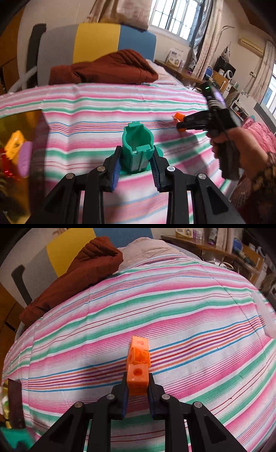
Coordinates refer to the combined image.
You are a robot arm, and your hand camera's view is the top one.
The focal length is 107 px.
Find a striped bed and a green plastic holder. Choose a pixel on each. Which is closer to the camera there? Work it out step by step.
Striped bed: at (103, 110), depth ≈ 27.1 cm
Green plastic holder: at (137, 148), depth ≈ 8.8 cm
Compare the depths: 8.8 < 27.1
Answer: green plastic holder
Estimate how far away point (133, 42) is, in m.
0.745
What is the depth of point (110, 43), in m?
0.682
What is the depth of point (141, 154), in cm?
8.9
